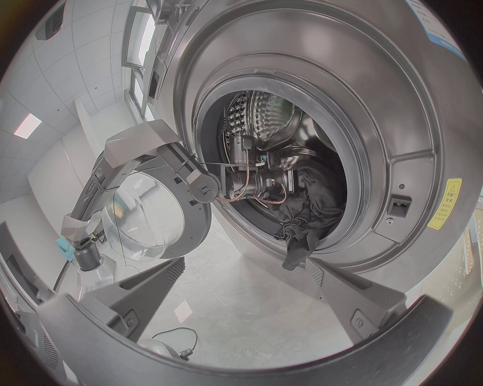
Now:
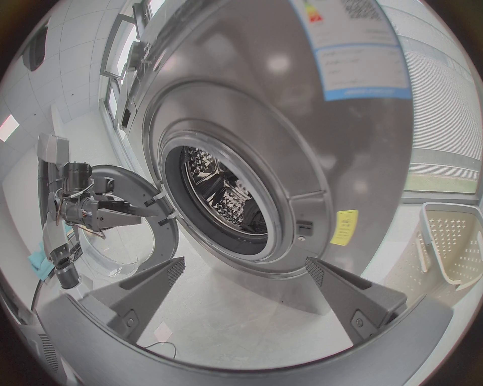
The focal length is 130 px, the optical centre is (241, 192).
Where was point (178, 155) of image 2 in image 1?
[217, 119]
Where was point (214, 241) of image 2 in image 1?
[254, 224]
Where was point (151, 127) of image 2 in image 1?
[185, 84]
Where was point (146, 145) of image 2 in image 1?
[177, 112]
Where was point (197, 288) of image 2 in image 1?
[224, 274]
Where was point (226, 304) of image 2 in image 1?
[255, 294]
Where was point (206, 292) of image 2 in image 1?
[234, 280]
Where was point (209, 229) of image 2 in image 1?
[247, 210]
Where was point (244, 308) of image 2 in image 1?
[274, 300]
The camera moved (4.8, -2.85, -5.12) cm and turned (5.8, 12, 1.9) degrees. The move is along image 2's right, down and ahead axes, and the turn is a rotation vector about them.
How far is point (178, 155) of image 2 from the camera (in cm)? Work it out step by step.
Same point in image 1: (217, 119)
Lens distortion: too large to triangulate
Depth ≈ 27.5 cm
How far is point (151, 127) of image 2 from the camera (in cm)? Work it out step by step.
Same point in image 1: (185, 84)
Lens distortion: too large to triangulate
Depth ≈ 21.7 cm
